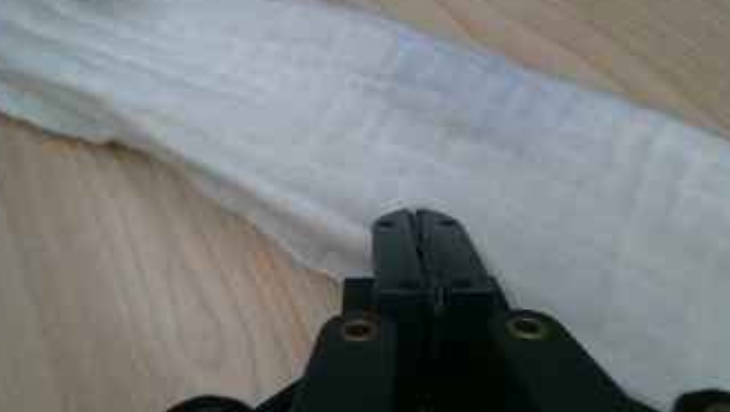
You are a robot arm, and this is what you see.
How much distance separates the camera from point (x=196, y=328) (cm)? 11.6 cm.
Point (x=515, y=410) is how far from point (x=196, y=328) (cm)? 8.2 cm.
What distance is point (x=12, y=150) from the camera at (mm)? 148 mm.
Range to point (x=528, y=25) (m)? 0.152 m.
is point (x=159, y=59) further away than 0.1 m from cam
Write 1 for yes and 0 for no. 1
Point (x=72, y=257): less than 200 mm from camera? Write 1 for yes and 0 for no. 1
